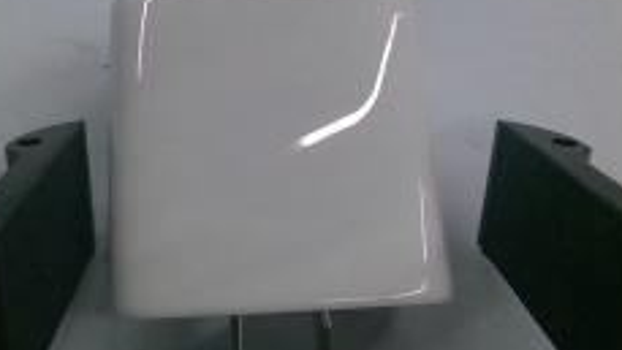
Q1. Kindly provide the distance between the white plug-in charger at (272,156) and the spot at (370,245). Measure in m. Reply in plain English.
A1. The direct distance between the white plug-in charger at (272,156) and the spot at (370,245) works out to 0.018 m.

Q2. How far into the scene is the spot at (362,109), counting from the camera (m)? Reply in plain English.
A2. The picture puts the spot at (362,109) at a depth of 0.086 m.

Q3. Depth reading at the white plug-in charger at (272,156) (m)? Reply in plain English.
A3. Relative to the camera, the white plug-in charger at (272,156) sits at a depth of 0.083 m.

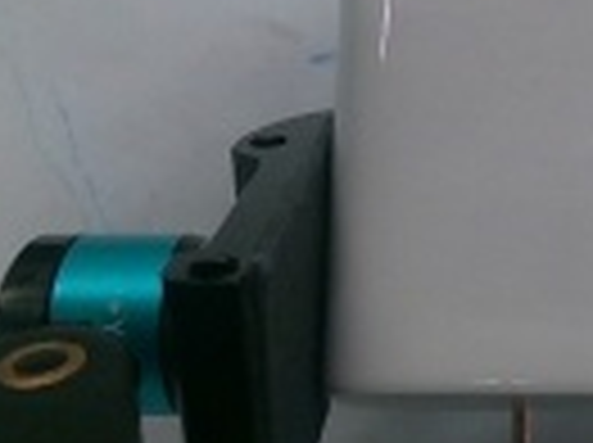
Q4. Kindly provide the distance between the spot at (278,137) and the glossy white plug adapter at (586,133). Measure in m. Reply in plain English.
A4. The direct distance between the spot at (278,137) and the glossy white plug adapter at (586,133) works out to 0.031 m.

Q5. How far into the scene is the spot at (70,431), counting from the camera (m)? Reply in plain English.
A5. The picture puts the spot at (70,431) at a depth of 0.067 m.

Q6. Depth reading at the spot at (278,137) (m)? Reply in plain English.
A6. Relative to the camera, the spot at (278,137) sits at a depth of 0.100 m.

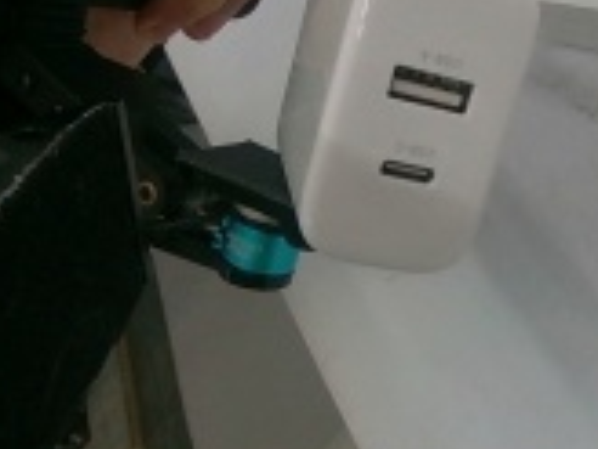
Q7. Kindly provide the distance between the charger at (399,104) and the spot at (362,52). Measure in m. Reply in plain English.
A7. The direct distance between the charger at (399,104) and the spot at (362,52) works out to 0.009 m.

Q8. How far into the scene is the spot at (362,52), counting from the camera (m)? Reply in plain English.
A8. The picture puts the spot at (362,52) at a depth of 0.111 m.

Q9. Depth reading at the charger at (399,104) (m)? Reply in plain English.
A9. Relative to the camera, the charger at (399,104) sits at a depth of 0.113 m.

